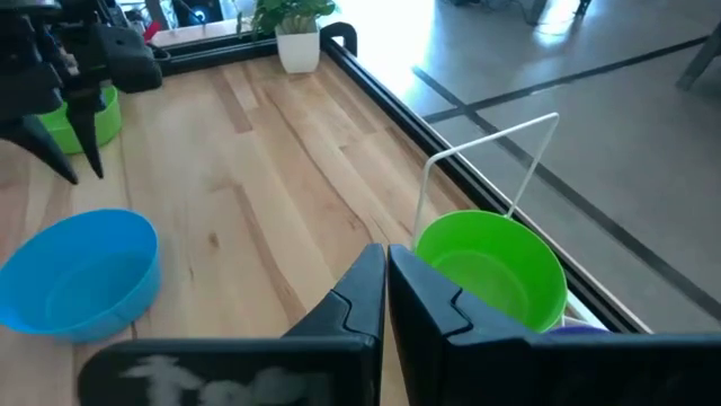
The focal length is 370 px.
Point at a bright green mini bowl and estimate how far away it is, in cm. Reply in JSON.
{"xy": [489, 254], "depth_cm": 34.1}
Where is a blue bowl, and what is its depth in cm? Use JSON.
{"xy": [81, 274], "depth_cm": 34.1}
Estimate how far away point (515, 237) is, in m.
0.321
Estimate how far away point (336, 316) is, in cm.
6.4
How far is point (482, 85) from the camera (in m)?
2.289
